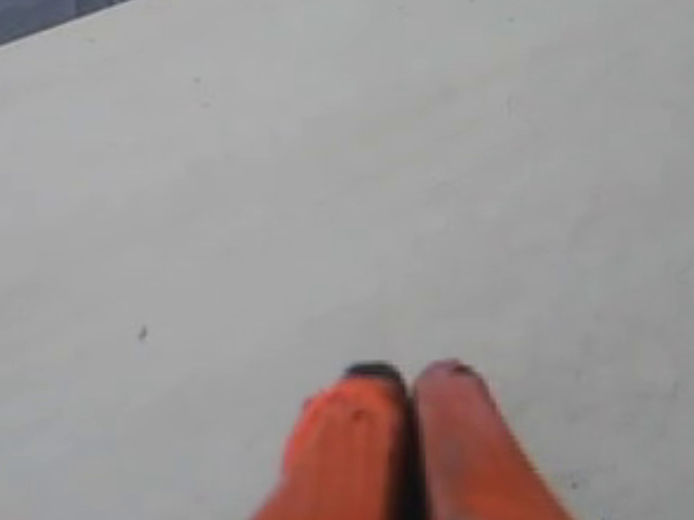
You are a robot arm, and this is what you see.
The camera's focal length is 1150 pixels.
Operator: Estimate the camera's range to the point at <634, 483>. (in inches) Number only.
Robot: 17.6
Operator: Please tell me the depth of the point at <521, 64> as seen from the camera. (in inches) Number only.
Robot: 23.7
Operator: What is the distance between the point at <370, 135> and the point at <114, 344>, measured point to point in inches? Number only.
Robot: 6.4
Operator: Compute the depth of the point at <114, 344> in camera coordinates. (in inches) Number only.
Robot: 20.6
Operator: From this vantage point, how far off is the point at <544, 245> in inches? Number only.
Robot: 20.6
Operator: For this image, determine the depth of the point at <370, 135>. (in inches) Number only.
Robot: 23.0
